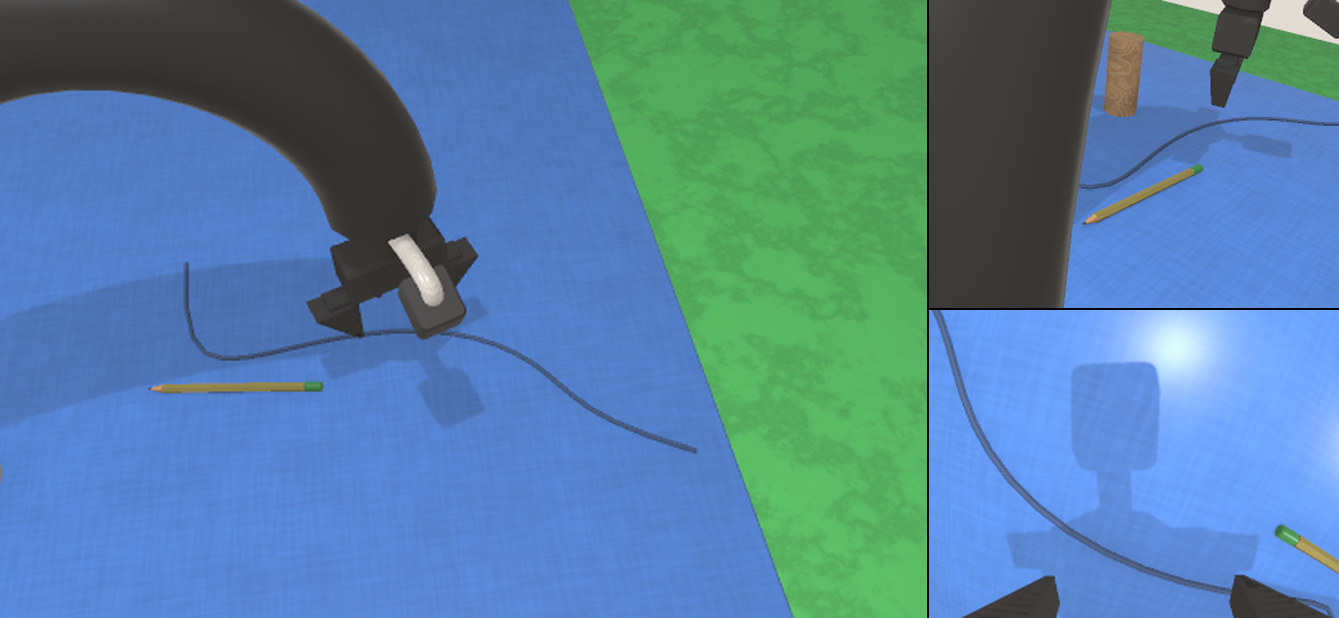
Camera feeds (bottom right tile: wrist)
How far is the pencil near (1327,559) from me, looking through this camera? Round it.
~14 centimetres

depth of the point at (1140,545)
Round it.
~15 centimetres

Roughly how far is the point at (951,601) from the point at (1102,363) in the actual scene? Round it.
~20 centimetres

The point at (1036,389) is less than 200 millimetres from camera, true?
yes

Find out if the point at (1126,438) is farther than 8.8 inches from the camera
no

